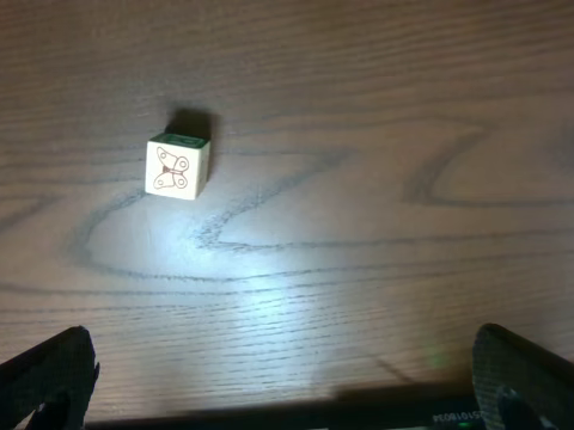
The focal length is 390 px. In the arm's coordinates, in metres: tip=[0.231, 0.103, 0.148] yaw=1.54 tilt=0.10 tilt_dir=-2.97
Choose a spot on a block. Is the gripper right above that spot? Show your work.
Block: pixel (178, 153)
Spot straight below the gripper: (284, 185)
Gap right in the picture: about -0.058 m
Gap up in the picture: about 0.026 m
Picture right, in the arm's axes = (cos(yaw), sin(yaw)) = (cos(1.54), sin(1.54)) = (0.031, 1.000)
Picture up, in the arm's axes = (-sin(yaw), cos(yaw)) = (-1.000, 0.031)
Move = gap right * picture right + gap up * picture up = -0.058 * (0.031, 1.000) + 0.026 * (-1.000, 0.031) = (-0.028, -0.057) m
New position = tip + move = (0.231, 0.103) + (-0.028, -0.057) = (0.203, 0.046) m
Distance to move = sqrt((-0.028)^2 + (-0.057)^2) = 0.064 m
Lined up (within 0.02 m)? 0.064 >= 0.02, so no
